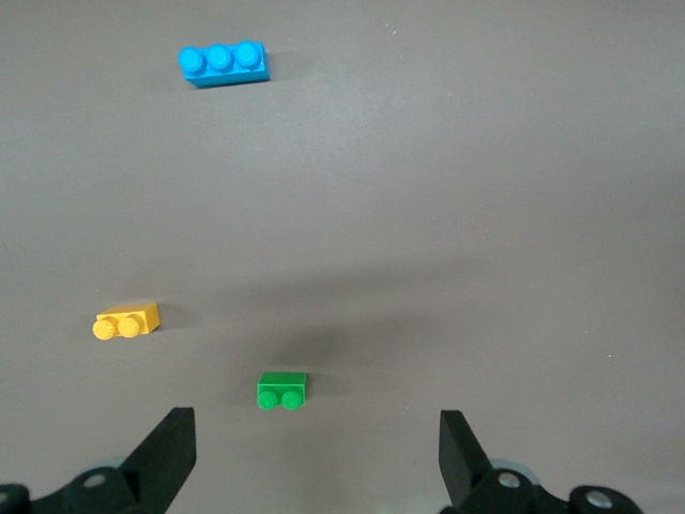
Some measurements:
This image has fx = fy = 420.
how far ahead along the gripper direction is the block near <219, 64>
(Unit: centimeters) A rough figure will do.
32cm.

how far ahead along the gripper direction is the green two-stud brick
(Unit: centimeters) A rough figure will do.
37cm.

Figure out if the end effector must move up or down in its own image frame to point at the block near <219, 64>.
Up.

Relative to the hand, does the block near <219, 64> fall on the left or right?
Left.

